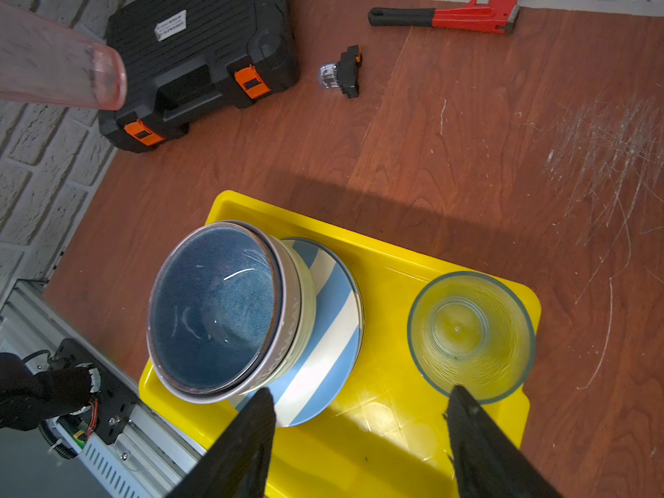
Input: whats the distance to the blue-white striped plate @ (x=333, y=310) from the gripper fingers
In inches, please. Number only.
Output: 9.4
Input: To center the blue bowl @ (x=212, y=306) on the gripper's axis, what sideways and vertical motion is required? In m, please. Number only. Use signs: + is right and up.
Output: -0.160, -0.111
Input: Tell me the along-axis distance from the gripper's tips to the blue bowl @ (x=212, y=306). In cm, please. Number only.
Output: 18.7
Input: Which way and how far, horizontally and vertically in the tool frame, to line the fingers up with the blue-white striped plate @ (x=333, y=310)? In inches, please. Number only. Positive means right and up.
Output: -1.1, -5.0
